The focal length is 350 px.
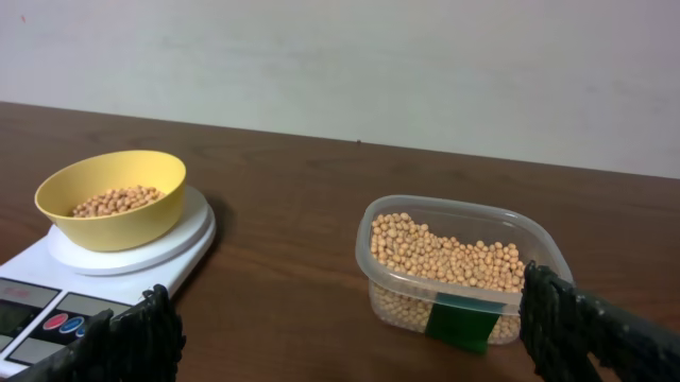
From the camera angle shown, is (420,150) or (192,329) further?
(420,150)

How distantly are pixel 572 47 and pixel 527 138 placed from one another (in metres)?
0.143

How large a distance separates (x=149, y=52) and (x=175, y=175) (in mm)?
386

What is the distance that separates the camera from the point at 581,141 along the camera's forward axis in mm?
548

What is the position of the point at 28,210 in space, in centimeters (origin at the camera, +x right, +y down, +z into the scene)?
(-36.2, 2.5, 40.1)

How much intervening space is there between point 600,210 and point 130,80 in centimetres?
79.7

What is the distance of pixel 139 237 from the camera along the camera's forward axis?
0.294 m

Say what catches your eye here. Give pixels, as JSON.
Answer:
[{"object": "clear tub", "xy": [393, 302]}]

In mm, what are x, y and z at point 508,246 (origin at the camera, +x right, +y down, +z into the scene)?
(157, 53, 315)

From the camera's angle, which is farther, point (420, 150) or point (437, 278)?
point (420, 150)

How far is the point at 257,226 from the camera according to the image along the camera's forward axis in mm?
399

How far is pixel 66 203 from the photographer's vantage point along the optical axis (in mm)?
311

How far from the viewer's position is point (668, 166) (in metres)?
0.545

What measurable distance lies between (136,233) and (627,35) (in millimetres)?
648

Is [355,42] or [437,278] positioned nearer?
[437,278]

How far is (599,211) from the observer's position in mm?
464

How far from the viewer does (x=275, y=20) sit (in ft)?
1.774

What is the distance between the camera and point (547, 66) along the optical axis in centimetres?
50.5
